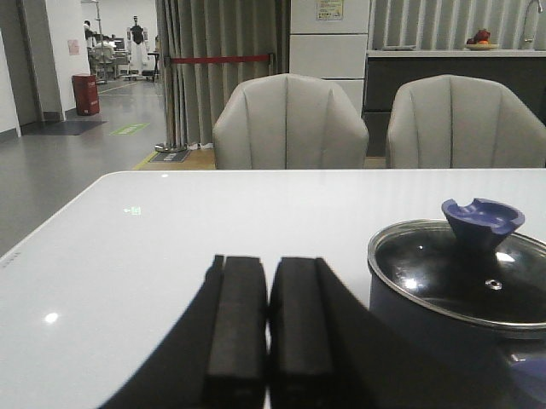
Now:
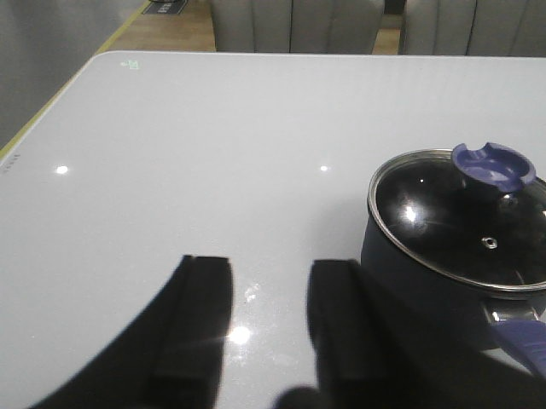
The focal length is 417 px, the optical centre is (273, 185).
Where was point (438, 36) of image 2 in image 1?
[421, 162]
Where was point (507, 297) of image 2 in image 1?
[522, 337]
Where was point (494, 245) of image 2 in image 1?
[499, 287]
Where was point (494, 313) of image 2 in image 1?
[512, 354]
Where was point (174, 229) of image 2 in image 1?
[171, 312]
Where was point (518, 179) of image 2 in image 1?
[508, 222]
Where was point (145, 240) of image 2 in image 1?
[140, 323]
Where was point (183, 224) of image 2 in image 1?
[181, 307]
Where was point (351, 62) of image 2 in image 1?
[343, 175]
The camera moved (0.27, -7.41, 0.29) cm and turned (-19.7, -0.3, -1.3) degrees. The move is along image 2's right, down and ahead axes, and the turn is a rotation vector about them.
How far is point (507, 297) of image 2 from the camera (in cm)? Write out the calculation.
Match in image 1: (522, 337)
Lens distortion: small
With the camera's turn undone = (522, 337) rotated by (19.7, 0.3, 1.3) degrees = (508, 193)
Shift in y = 193 - 297 = -104 px
Pixels from centre = 193 - 185 = 8 px
Depth = (focal length * move down - pixels from centre * move ahead) / shift = (417 * (-7.41) - 8 * 0.29) / (-104) = (-3089.97 - 2.32) / (-104) = -3092.29 / (-104) = 29.7 cm
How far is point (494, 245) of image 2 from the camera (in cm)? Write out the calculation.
Match in image 1: (499, 287)
Lens distortion: small
With the camera's turn undone = (499, 287) rotated by (19.7, 0.3, 1.3) degrees = (495, 147)
Shift in y = 147 - 245 = -98 px
Pixels from centre = 147 - 185 = -38 px
Depth = (focal length * move down - pixels from centre * move ahead) / shift = (417 * (-7.41) - (-38) * 0.29) / (-98) = (-3089.97 - (-11.02)) / (-98) = -3078.95 / (-98) = 31.4 cm
